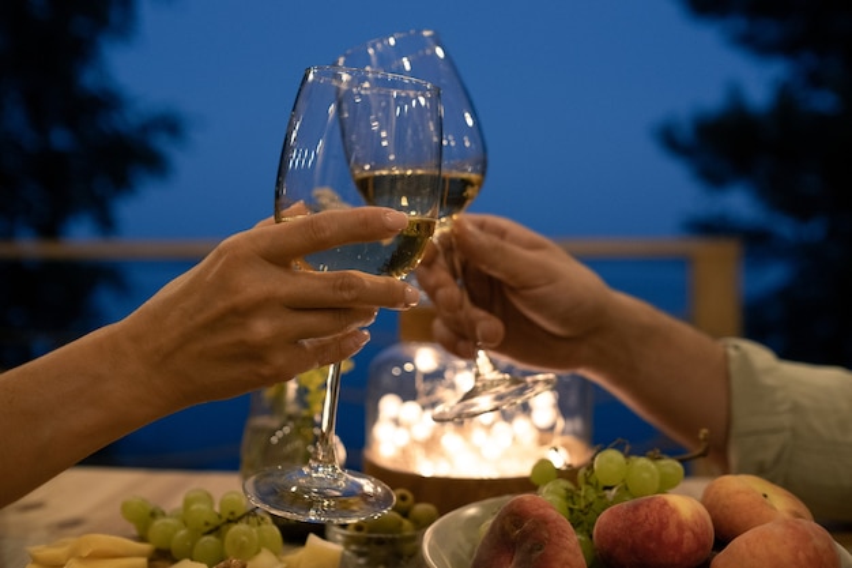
The wine glass seen at 346,173 — how wide is it in reality?
3.1 inches
Figure out the length of the glass jar seen at 470,440.
6.2 inches
Can I get the width of the grape bunch seen at 604,486?
3.0 inches
How long does the wine glass seen at 346,173 measure from end to end?
9.3 inches
Tell me the distance from the viewpoint to the grape bunch seen at 604,486.
33.8 inches
